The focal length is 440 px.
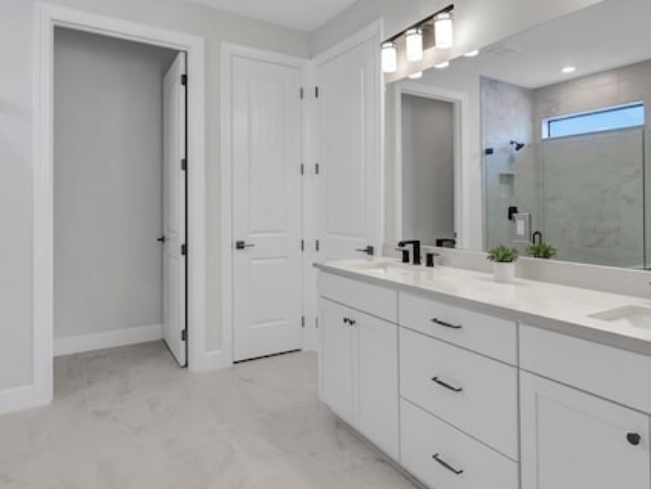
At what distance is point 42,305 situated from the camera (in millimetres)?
2737

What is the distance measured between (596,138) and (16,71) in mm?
3127

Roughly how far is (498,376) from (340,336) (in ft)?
3.27

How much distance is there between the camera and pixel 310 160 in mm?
3575

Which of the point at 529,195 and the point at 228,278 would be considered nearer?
the point at 529,195

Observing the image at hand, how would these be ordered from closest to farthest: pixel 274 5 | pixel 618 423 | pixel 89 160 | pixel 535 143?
pixel 618 423 < pixel 535 143 < pixel 274 5 < pixel 89 160

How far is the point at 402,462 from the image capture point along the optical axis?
1.90m

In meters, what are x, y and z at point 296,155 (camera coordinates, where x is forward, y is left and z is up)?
(3.55, 0.23, 0.74)

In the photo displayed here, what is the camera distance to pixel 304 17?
330 cm

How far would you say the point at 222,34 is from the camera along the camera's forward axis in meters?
3.21

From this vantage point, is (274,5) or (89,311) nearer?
(274,5)

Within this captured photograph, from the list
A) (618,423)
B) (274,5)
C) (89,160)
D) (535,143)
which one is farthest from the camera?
(89,160)

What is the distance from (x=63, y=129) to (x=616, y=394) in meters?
4.02

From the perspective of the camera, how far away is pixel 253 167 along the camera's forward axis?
3.39m

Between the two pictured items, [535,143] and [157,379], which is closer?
[535,143]

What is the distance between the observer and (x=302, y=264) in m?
3.64

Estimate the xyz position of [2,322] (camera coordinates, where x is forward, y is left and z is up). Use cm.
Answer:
(267, 190, -45)

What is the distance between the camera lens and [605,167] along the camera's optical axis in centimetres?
166

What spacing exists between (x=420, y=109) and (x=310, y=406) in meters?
1.89

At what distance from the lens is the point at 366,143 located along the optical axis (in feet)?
9.68

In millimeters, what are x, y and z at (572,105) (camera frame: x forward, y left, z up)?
(1744, -1027, 582)

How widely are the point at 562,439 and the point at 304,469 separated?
47.2 inches

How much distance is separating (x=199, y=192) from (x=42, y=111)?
1.06 m
